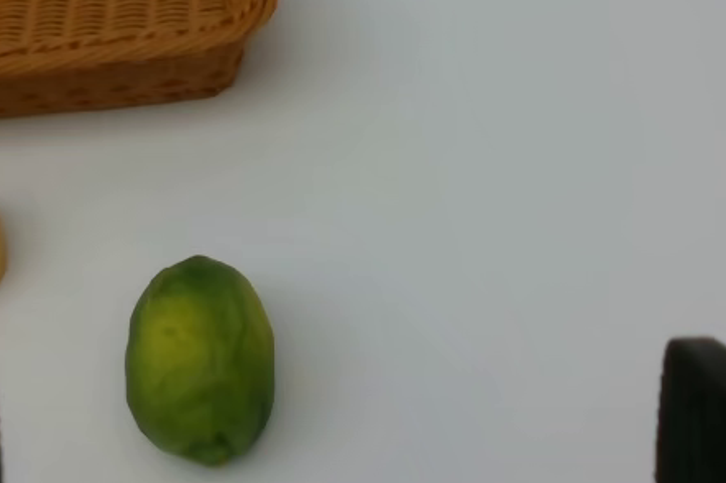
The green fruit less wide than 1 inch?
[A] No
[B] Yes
[A]
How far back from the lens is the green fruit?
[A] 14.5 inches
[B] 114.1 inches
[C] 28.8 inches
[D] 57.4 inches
[A]
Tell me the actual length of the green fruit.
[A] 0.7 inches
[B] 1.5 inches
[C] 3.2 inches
[C]
